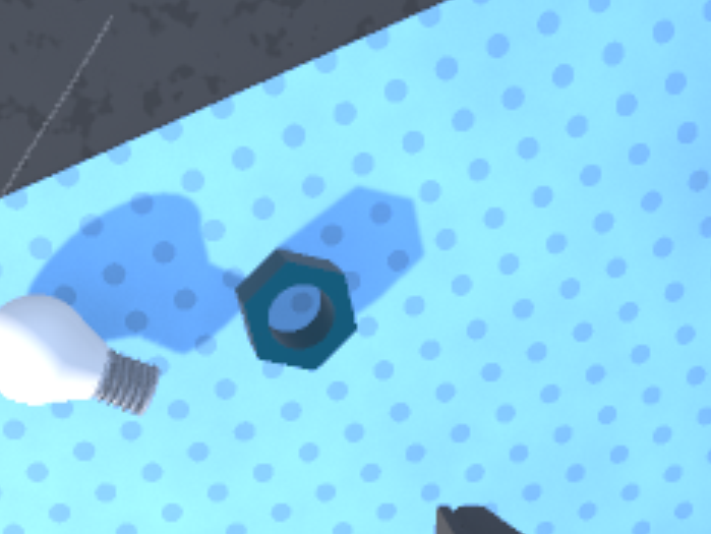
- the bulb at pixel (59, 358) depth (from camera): 245 mm
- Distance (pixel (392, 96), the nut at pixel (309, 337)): 78 mm
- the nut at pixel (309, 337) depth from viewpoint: 288 mm
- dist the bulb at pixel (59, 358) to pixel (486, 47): 159 mm
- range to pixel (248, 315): 273 mm
